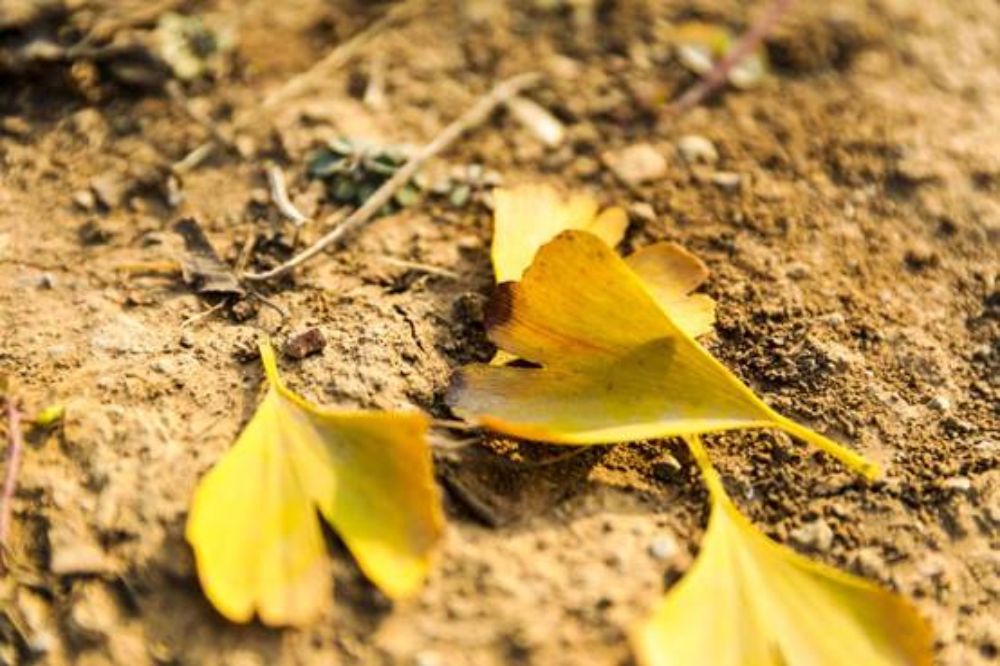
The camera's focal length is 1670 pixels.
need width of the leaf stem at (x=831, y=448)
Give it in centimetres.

0.2 cm

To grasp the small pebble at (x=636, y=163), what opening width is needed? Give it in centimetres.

0.9 cm

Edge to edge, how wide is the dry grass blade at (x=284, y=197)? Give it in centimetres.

0.3 cm

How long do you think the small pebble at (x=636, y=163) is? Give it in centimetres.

1.4 cm

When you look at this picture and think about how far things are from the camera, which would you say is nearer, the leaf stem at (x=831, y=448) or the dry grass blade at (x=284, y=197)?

the leaf stem

